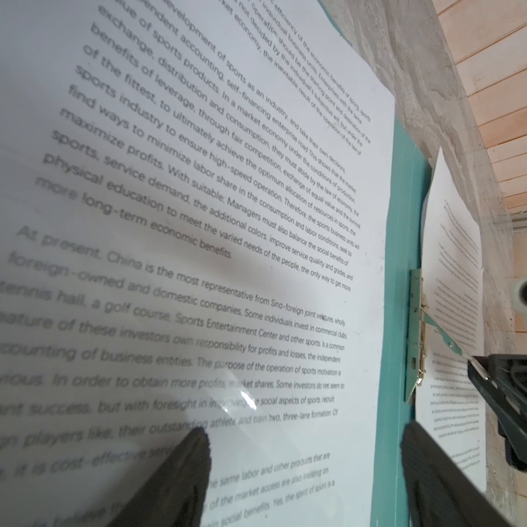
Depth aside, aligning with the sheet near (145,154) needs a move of 50 mm left and 76 mm up.
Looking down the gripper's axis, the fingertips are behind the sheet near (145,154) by 38 mm.
